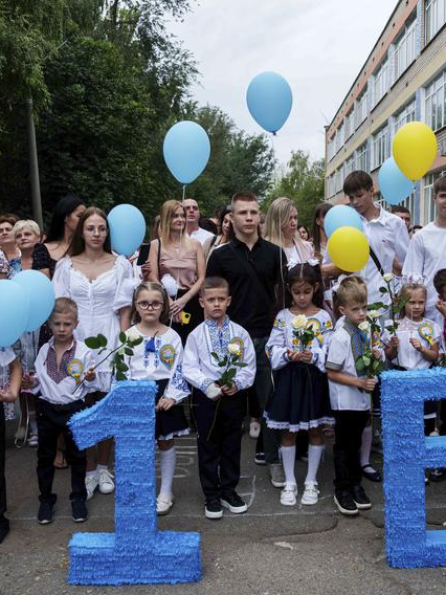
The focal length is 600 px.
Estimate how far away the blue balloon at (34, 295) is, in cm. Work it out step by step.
Endpoints: (23, 270), (39, 328)
Actual size: about 34.6 cm
Size in pixels = sqrt((39 - 23)^2 + (328 - 270)^2) = 60 px
Distance from the camera = focal length * actual size / size in pixels = 600 * 34.6 / 60 = 346.0 cm
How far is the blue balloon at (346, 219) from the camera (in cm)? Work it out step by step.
Endpoints: (323, 220), (363, 220)
Actual size: about 28.8 cm
Size in pixels = 363 - 323 = 40 px
Distance from the camera = focal length * actual size / size in pixels = 600 * 28.8 / 40 = 432.0 cm
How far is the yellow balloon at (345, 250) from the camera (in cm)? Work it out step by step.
Endpoints: (348, 226), (348, 272)
Actual size: about 30.0 cm
Size in pixels = 272 - 226 = 46 px
Distance from the camera = focal length * actual size / size in pixels = 600 * 30.0 / 46 = 391.3 cm
